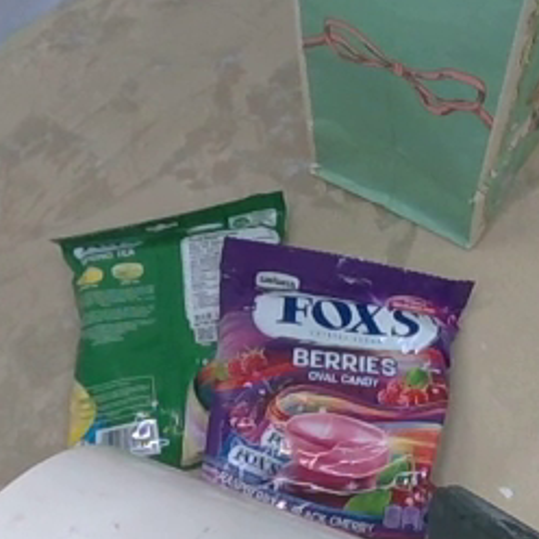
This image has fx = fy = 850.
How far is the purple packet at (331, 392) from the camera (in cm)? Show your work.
True span ≈ 12.4 cm
Opposite edges: (206, 368), (443, 414)
Span in pixels = √((443 − 206)² + (414 − 368)²) = 241 px
Depth = focal length × true span / span in pixels = 850 × 12.4 / 241 = 43.7 cm
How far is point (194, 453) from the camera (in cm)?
44.9
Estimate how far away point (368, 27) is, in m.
0.379
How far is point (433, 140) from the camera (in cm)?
42.0
